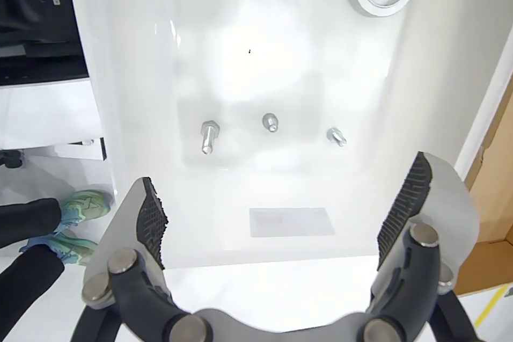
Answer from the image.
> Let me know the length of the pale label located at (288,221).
roughly 2.4 inches
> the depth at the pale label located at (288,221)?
roughly 7.4 inches
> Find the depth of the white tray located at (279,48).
roughly 7.6 inches
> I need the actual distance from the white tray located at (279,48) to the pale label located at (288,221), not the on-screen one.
roughly 5.1 inches
